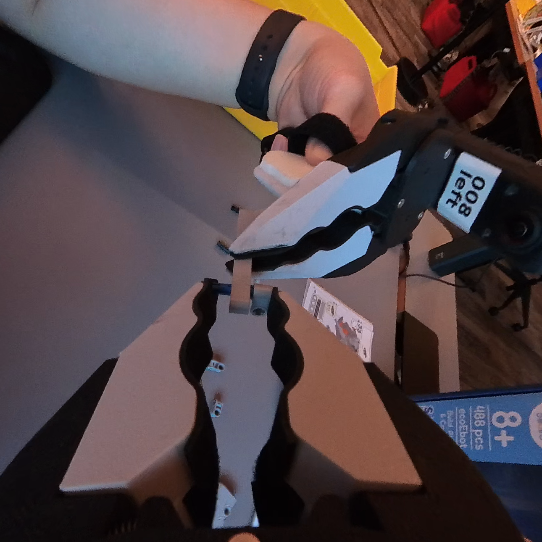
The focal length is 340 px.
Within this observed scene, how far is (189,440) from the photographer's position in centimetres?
6.6

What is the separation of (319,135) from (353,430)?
159mm

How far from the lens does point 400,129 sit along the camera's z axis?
0.177 metres

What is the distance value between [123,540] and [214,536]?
1.4 cm

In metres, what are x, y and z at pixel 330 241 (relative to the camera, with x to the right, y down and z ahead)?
(0.032, -0.014, 0.193)

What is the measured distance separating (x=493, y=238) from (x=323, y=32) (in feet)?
0.565

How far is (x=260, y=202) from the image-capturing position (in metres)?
0.427

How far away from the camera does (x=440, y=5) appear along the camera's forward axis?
12.473 feet

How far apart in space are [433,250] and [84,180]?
588mm

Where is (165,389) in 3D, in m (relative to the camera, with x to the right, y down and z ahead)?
(-0.026, 0.030, 0.079)

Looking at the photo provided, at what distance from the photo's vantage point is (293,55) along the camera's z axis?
0.826ft

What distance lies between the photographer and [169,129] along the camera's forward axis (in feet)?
1.241

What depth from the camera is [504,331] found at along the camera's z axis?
2.696 m

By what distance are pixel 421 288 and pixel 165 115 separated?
47.5cm

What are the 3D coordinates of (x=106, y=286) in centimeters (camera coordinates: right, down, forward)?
(-13.6, 1.5, 27.2)

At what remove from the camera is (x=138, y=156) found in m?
0.341

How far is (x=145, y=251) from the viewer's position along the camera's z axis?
30.6cm
